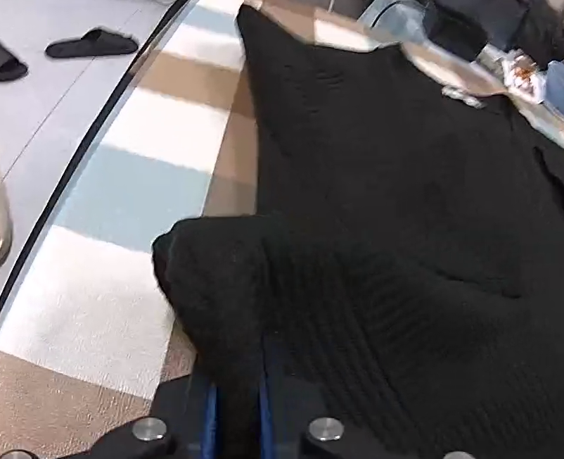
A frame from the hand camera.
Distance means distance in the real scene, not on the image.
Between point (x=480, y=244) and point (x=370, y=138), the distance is 10.3cm.
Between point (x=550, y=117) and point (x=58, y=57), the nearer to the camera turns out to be point (x=550, y=117).
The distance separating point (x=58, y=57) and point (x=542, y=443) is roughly 138.0cm.
